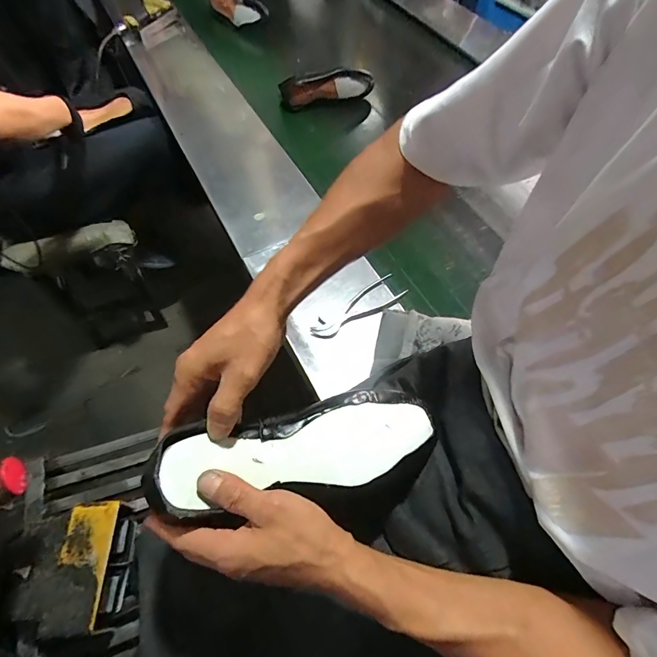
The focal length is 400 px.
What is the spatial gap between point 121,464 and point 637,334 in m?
1.119

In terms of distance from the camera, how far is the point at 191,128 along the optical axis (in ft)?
3.429

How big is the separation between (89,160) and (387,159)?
0.990m

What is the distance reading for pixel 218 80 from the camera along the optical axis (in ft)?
4.380

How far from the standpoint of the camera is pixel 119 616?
0.830 m

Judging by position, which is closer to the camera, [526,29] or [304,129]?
[526,29]

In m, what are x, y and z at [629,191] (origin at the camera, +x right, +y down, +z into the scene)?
(0.178, -0.081, 0.234)

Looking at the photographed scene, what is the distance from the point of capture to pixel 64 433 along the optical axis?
1.368m

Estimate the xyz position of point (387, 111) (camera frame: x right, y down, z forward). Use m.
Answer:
(0.258, -0.958, 1.747)

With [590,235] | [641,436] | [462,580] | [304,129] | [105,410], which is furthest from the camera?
[105,410]

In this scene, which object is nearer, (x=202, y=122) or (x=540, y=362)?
(x=540, y=362)

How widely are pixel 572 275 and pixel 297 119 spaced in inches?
41.96

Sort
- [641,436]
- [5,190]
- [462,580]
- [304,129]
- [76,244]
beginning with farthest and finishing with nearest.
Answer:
1. [304,129]
2. [76,244]
3. [5,190]
4. [462,580]
5. [641,436]

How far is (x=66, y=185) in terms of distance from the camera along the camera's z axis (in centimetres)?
102.8

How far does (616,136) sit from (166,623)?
603 millimetres

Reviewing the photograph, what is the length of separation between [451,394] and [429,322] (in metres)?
0.184

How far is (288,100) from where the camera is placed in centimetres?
111.6

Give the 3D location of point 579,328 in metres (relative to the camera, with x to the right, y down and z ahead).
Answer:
(0.188, 0.000, 0.297)

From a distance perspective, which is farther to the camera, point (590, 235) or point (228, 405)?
point (228, 405)

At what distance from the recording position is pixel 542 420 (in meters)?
0.323

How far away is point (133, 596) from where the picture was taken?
0.861 meters

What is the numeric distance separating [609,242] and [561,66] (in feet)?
0.388

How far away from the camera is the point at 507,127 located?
11.93 inches
